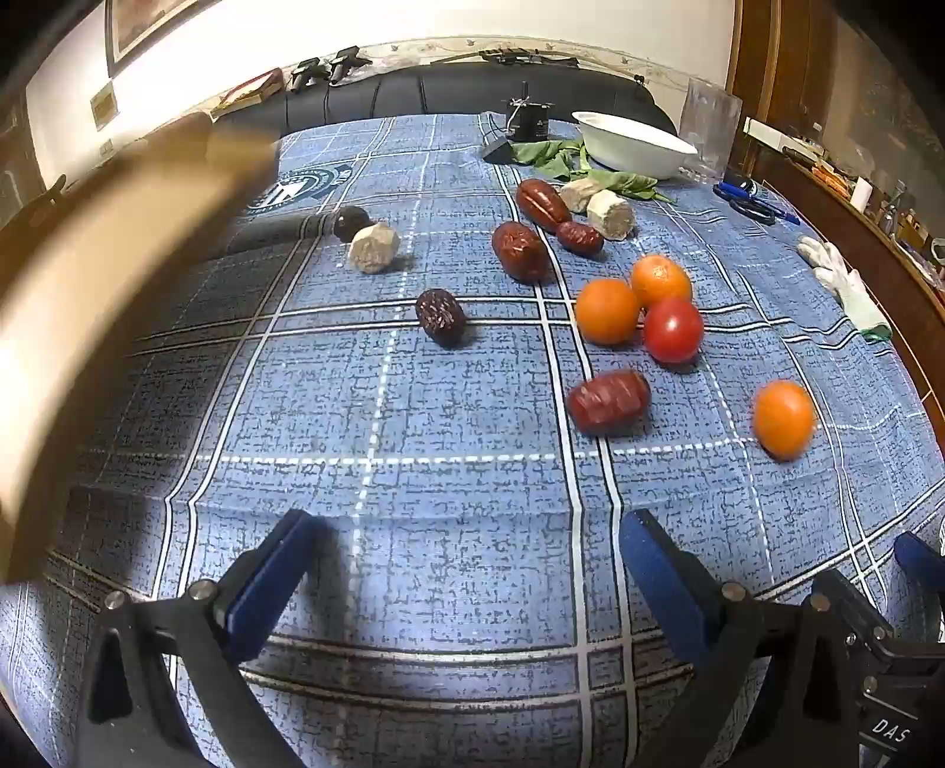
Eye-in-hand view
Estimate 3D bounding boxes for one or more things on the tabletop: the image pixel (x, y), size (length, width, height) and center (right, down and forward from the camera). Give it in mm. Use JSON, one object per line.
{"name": "dark brown dried date", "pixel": [609, 403], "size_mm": [29, 18, 17], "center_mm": [49, 9, 125]}

